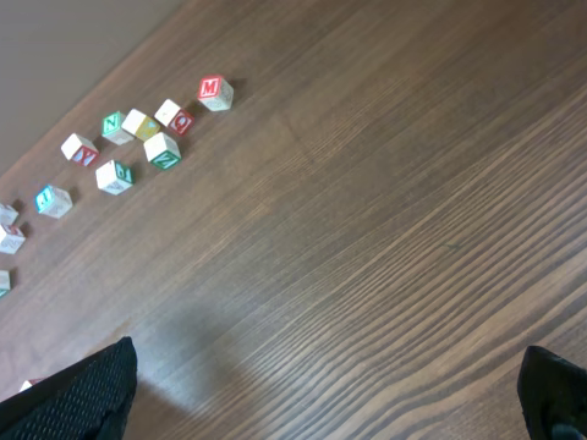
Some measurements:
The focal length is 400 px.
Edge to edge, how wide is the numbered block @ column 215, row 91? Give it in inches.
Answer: 1.6 inches
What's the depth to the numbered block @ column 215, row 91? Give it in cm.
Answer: 48.4 centimetres
